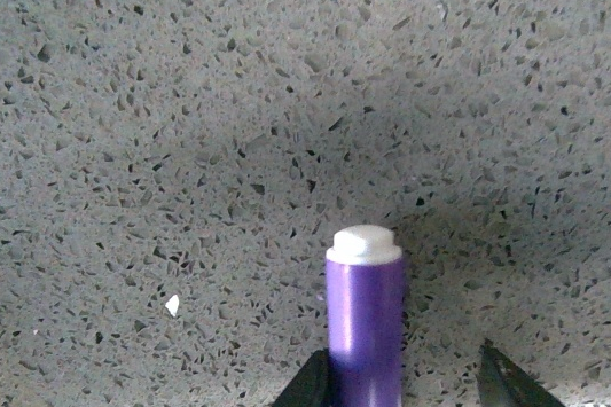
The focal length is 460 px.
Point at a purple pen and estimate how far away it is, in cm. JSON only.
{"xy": [365, 266], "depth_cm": 8.6}
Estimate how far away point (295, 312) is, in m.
0.105
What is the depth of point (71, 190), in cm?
10.3
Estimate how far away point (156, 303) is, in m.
0.107
